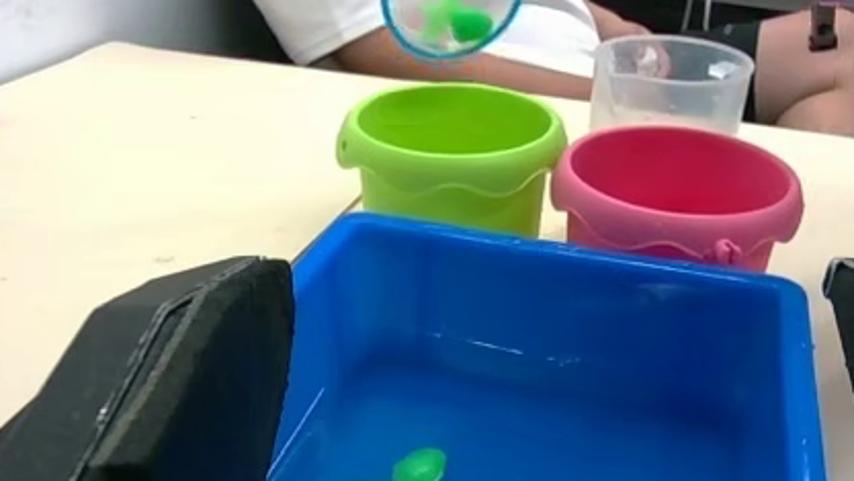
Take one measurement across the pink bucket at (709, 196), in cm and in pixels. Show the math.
Physical span ≈ 10.9 cm
Edges: (554, 176), (802, 209)
Span in the image = √((802 - 554)² + (209 - 176)²) = 250 px
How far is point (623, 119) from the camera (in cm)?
42.2
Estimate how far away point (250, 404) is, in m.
0.08
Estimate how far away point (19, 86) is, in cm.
68.2
